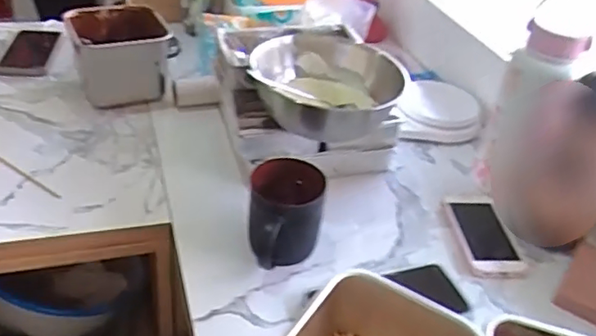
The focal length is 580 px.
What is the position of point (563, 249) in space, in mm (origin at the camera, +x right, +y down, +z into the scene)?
(327, 100, 718)

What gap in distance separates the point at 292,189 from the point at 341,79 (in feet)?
0.704

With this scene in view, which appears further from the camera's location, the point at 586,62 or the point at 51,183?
the point at 51,183

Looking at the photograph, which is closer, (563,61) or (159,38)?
(563,61)

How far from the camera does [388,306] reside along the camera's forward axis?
54.6 cm

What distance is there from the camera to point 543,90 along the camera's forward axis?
69.7 centimetres

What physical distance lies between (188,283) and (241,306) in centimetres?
6.4

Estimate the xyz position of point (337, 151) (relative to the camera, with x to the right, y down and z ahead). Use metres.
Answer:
(0.052, -0.022, 0.763)

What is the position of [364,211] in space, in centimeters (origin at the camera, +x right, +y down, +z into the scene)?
(8.7, 5.6, 76.0)

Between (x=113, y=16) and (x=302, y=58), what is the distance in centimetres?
34.2

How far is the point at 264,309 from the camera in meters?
0.603

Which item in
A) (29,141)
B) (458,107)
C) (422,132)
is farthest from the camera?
(458,107)

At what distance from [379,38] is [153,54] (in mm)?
461

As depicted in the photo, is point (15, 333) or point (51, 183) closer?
point (51, 183)

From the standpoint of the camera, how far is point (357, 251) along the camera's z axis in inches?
26.77

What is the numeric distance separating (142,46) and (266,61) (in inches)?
7.67

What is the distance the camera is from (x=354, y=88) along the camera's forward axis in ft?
2.509

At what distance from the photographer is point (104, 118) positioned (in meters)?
0.856

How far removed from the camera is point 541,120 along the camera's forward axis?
685 mm

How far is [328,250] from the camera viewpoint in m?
0.672

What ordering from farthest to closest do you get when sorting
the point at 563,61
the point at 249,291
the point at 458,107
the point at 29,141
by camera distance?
the point at 458,107 > the point at 29,141 > the point at 563,61 > the point at 249,291

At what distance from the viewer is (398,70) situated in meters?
0.710

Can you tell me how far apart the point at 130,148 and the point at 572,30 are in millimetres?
576
